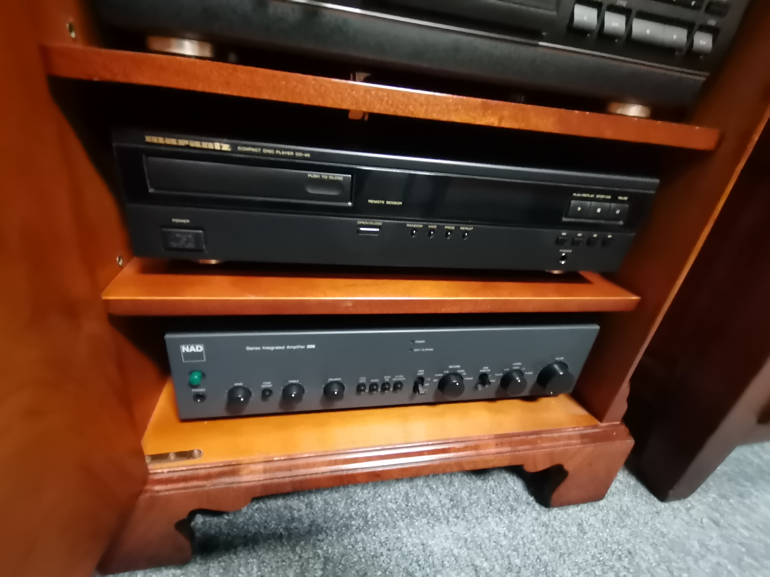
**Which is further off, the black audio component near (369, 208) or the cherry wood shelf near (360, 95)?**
The black audio component

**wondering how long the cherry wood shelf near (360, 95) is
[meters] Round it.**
About 0.47 meters

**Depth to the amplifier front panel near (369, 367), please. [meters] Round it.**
About 0.48 meters

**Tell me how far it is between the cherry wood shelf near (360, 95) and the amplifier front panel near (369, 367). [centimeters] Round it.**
About 25 centimeters

